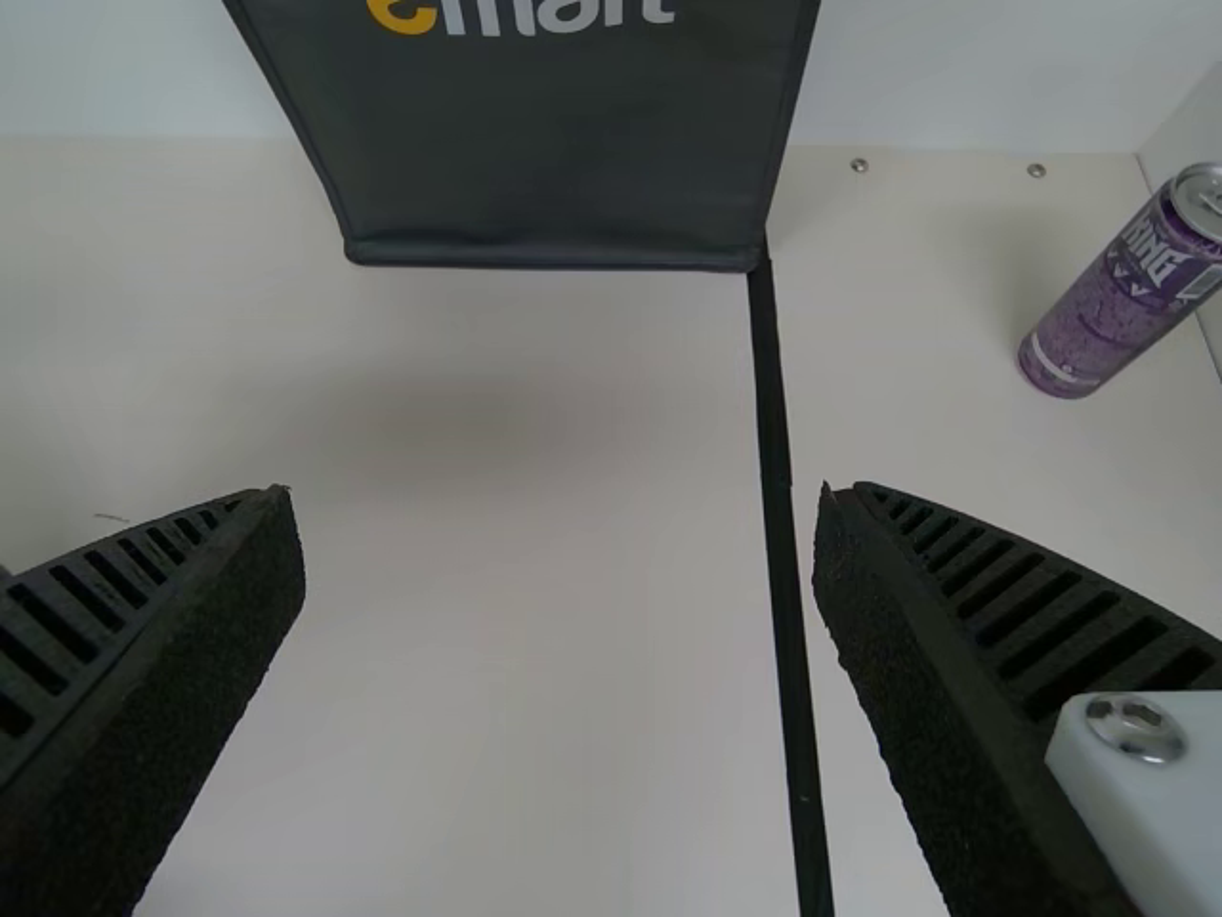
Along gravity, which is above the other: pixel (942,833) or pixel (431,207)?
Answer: Pixel (942,833)
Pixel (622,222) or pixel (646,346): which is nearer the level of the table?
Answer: Pixel (646,346)
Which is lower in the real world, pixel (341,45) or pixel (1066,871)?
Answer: Pixel (341,45)
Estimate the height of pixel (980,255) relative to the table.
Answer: 0.0 centimeters
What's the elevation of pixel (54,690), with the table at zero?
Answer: 35.8 centimeters
